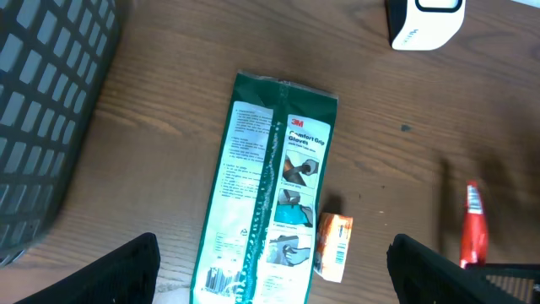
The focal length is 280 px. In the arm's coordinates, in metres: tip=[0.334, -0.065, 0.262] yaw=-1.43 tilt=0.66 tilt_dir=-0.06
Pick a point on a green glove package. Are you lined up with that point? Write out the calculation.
Green glove package: pixel (270, 194)
Spot straight below the gripper: (240, 217)
Error right in the image ≈ 0.034 m
Error up in the image ≈ 0.026 m
Image right, in the arm's axes = (cos(yaw), sin(yaw)) = (cos(-1.43), sin(-1.43)) = (0.140, -0.990)
Image up, in the arm's axes = (-sin(yaw), cos(yaw)) = (0.990, 0.140)
Move = error right × image right + error up × image up = 0.034 × (0.140, -0.990) + 0.026 × (0.990, 0.140) = (0.030, -0.030) m
Goal = tip + move = (0.334, -0.065) + (0.030, -0.030) = (0.364, -0.095) m
Distance to move = √(0.030² + (-0.030)²) = 0.042 m
Lined up (within 0.02 m)? 0.042 ≥ 0.02, so no
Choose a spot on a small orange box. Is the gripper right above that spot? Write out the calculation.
Small orange box: pixel (332, 247)
Spot straight below the gripper: (240, 217)
Error right in the image ≈ 0.107 m
Error up in the image ≈ -0.033 m
Image right, in the arm's axes = (cos(yaw), sin(yaw)) = (cos(-1.43), sin(-1.43)) = (0.140, -0.990)
Image up, in the arm's axes = (-sin(yaw), cos(yaw)) = (0.990, 0.140)
Move = error right × image right + error up × image up = 0.107 × (0.140, -0.990) + (-0.033) × (0.990, 0.140) = (-0.018, -0.111) m
Goal = tip + move = (0.334, -0.065) + (-0.018, -0.111) = (0.316, -0.176) m
Distance to move = √((-0.018)² + (-0.111)²) = 0.112 m
Lined up (within 0.02 m)? 0.112 ≥ 0.02, so no
